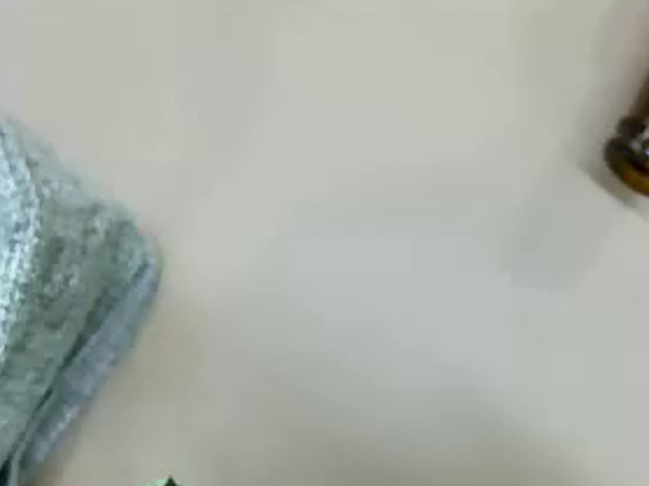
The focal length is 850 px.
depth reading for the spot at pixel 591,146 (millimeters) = 255
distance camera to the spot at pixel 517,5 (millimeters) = 262
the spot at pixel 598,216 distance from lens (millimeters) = 252
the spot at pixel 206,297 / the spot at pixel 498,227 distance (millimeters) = 89
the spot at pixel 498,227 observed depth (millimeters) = 250
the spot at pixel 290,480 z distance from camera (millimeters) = 235
